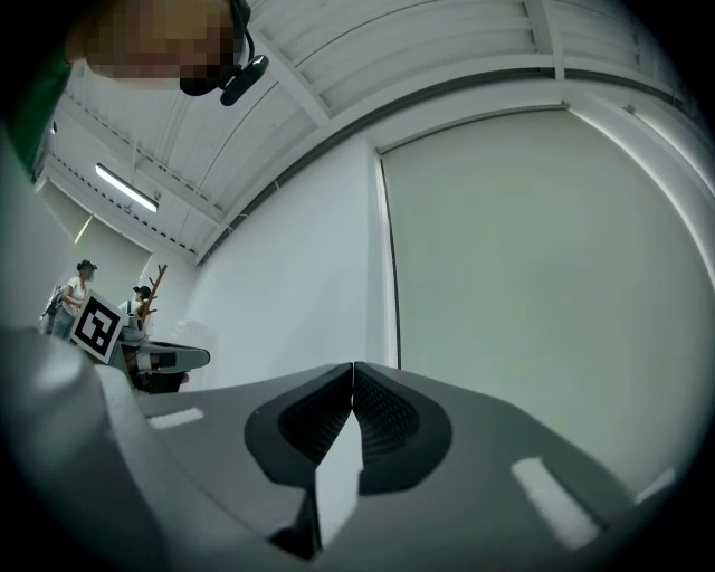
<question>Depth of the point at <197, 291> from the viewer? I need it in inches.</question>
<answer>Approximately 82.5 in</answer>
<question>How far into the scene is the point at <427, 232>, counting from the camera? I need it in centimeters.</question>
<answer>Approximately 63.8 cm</answer>
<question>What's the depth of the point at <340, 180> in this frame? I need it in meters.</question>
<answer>Approximately 0.865 m</answer>
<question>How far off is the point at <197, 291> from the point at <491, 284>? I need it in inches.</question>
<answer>Approximately 132.0 in</answer>
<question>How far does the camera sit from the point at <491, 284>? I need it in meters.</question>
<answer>Approximately 0.439 m</answer>
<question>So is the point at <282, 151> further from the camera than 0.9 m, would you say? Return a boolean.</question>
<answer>True</answer>
